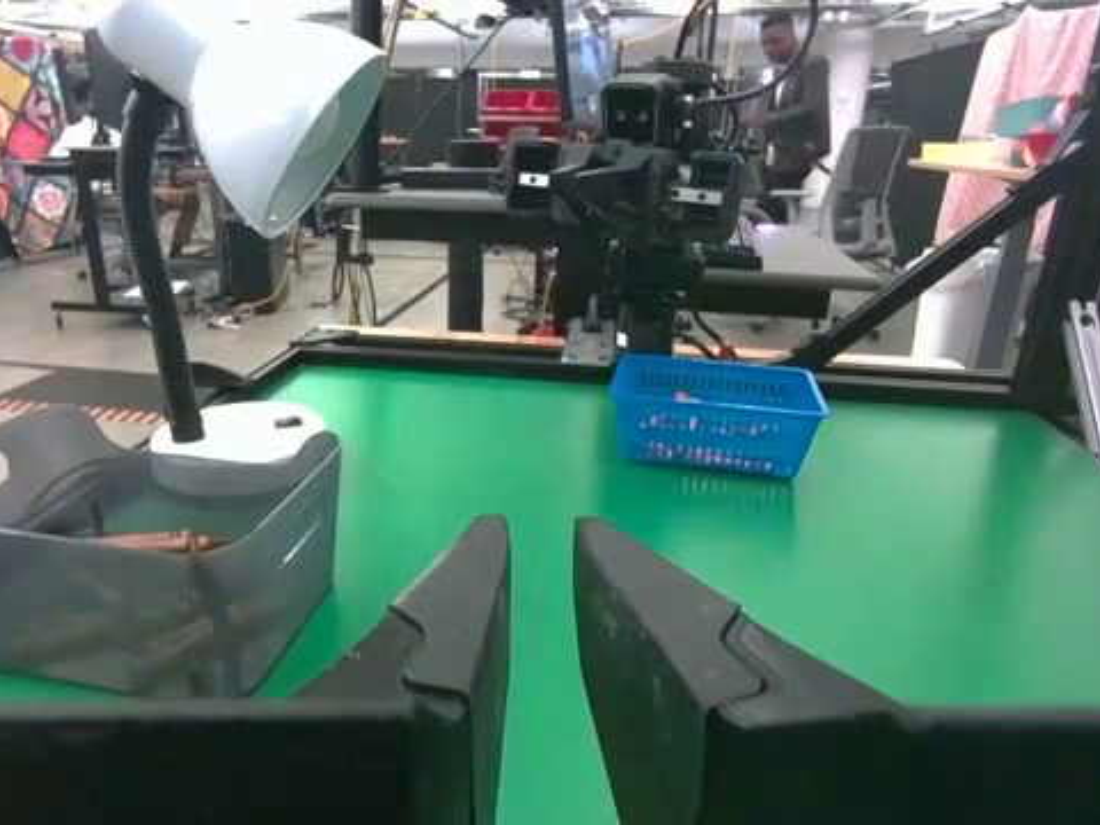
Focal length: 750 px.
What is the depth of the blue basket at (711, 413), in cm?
51.6
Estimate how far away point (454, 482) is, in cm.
53.4
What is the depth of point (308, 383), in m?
0.736
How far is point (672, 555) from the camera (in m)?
0.442
